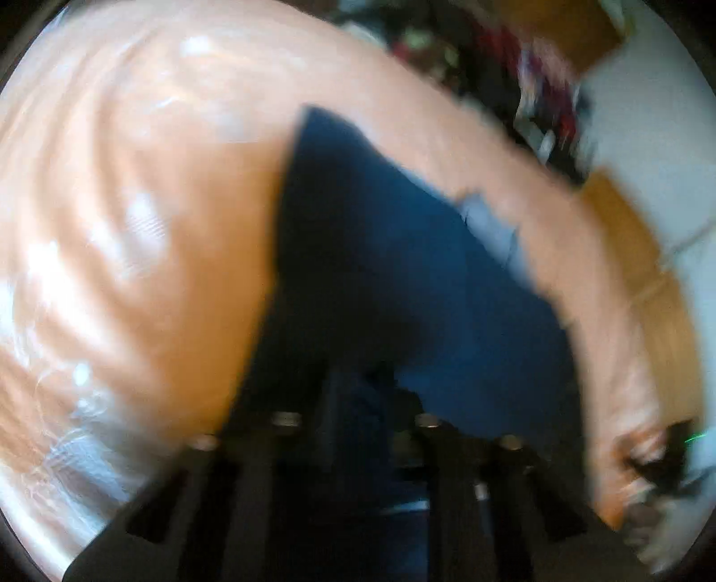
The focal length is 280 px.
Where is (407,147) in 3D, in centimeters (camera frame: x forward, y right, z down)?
(31.7, 5.5, -19.3)

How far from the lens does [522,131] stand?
3.497 feet

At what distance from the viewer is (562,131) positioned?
1.061m

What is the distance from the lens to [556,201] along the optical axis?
986 mm

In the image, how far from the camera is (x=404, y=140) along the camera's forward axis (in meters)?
0.324

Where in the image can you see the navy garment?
(403,251)

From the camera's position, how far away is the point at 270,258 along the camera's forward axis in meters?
0.127

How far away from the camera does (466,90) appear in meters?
1.079

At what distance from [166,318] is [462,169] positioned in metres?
0.494

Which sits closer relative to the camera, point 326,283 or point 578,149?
point 326,283

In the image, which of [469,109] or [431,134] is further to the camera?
[469,109]

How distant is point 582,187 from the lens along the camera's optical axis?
1.094 metres

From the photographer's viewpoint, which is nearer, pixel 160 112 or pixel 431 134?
pixel 160 112

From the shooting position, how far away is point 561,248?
0.699 metres

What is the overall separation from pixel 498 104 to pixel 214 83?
56.30 inches

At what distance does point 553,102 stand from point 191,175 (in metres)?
1.838

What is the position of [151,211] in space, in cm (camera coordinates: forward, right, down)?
(9.0, -9.2, -3.8)
